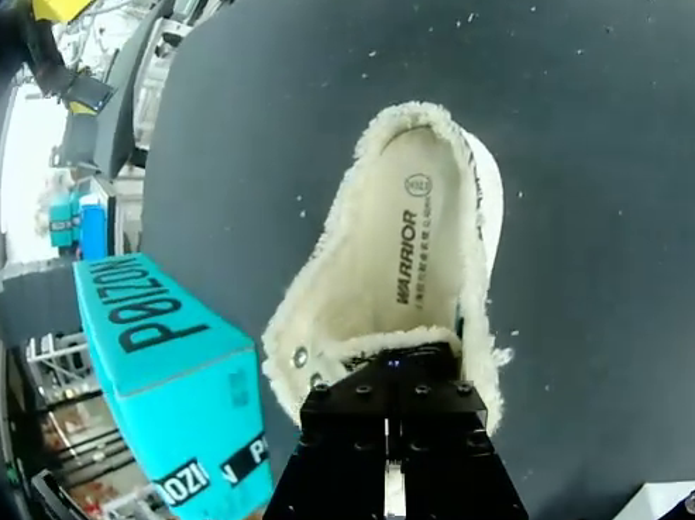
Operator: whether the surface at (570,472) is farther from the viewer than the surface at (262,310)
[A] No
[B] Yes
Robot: A
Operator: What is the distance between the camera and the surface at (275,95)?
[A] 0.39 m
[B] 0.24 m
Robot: B
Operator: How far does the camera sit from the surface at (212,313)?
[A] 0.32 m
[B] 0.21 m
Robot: A
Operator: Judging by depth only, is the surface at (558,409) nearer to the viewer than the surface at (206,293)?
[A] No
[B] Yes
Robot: B
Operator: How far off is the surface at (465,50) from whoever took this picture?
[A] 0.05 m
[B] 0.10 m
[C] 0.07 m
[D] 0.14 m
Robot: D
